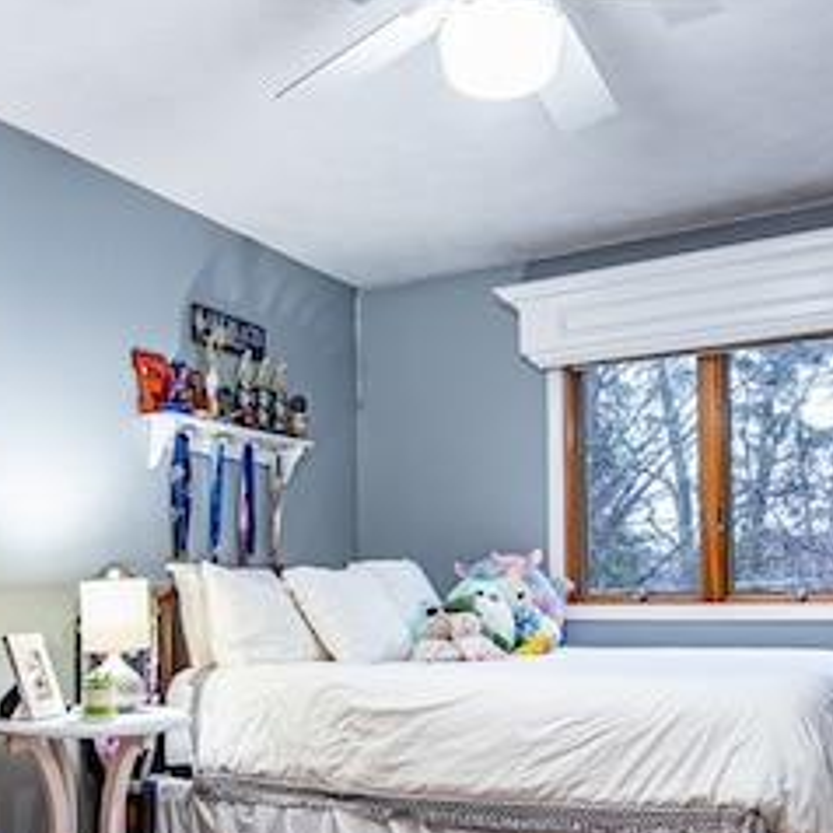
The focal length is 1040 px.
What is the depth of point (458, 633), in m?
3.590
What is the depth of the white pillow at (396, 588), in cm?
400.1
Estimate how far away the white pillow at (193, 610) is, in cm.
341.4
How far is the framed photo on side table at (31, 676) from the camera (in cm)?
283.2
